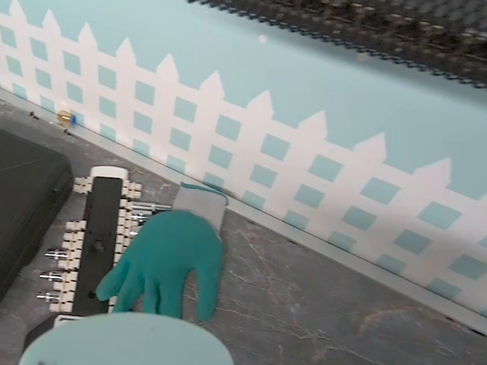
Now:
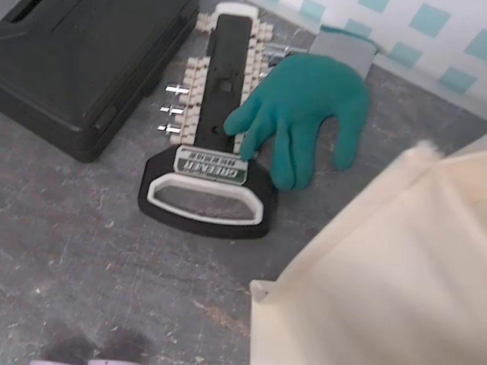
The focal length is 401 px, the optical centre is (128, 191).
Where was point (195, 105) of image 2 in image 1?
[72, 270]
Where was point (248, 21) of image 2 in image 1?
[119, 182]
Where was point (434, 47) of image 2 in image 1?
[272, 195]
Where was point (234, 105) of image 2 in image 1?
[108, 267]
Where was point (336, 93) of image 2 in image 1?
[194, 249]
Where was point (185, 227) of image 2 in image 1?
out of view
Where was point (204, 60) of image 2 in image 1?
[80, 223]
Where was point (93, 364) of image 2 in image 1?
out of view
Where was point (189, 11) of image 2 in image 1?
[62, 183]
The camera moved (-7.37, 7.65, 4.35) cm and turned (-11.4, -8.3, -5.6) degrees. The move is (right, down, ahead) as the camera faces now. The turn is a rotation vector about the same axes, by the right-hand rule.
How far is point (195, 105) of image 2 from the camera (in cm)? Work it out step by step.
Match in image 1: (72, 270)
Lens distortion: small, but non-square pixels can throw off triangulation
Estimated depth ≈ 44.9 cm
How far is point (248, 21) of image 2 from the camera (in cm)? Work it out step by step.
Match in image 1: (119, 182)
Lens distortion: small, but non-square pixels can throw off triangulation
Estimated depth ≈ 49.0 cm
